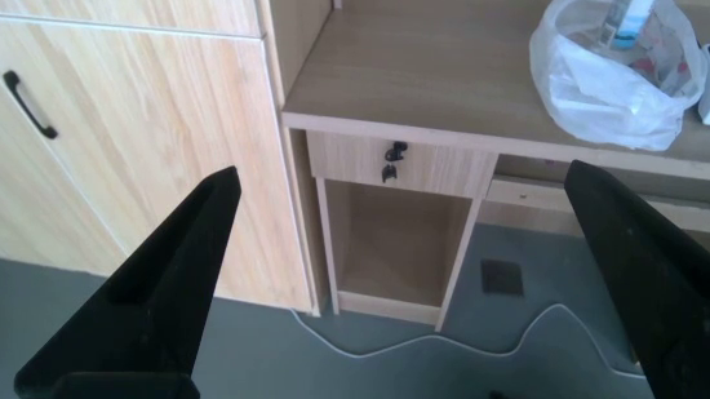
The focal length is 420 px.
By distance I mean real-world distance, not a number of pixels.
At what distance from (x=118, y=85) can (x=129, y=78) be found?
0.079 ft

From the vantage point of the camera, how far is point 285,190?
620 millimetres

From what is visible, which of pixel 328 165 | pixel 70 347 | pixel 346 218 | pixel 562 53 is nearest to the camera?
pixel 70 347

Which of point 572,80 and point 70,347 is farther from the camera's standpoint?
point 572,80

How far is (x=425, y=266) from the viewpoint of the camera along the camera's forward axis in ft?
2.960

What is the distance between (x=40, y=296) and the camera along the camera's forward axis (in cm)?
93.9

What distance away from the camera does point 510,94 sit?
1.763 ft

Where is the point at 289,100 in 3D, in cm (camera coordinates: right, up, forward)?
(-8.1, 12.3, 53.1)

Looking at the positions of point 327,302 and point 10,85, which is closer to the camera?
point 10,85

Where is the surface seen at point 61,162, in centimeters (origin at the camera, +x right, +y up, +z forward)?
(-44.7, 5.7, 65.3)

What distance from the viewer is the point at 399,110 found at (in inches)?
20.46

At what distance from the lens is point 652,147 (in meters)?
0.472

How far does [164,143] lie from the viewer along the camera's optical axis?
1.925ft

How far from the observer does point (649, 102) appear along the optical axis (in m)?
0.432

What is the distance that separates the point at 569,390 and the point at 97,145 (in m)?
0.948

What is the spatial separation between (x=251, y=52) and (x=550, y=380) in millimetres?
830

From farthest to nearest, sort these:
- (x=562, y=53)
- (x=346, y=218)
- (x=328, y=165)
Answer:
(x=346, y=218) → (x=328, y=165) → (x=562, y=53)

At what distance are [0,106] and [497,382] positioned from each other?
3.134 feet

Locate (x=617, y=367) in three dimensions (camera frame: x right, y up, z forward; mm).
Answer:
(539, -345, 870)

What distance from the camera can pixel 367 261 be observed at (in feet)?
2.989

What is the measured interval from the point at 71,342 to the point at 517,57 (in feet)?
2.045

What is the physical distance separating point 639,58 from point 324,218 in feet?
1.618

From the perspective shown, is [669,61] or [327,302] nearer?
[669,61]
